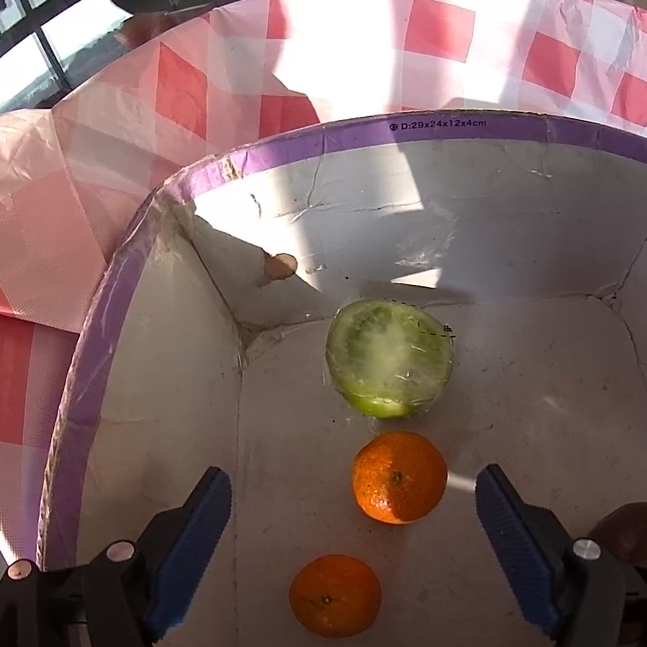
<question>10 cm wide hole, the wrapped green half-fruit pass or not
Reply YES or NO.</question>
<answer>YES</answer>
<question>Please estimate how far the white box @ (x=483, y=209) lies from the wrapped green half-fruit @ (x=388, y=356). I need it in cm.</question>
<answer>8.5</answer>
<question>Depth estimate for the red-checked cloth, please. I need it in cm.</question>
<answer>23.2</answer>
